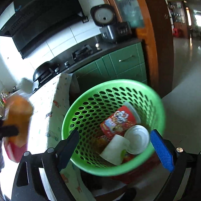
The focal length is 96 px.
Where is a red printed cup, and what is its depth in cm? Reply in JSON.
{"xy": [118, 121], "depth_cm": 28.8}
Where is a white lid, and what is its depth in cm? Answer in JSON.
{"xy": [137, 139], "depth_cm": 27.8}
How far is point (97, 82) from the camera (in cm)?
80.7
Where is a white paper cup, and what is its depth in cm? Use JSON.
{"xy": [114, 149], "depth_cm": 25.1}
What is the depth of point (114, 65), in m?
0.772
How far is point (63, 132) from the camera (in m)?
0.227
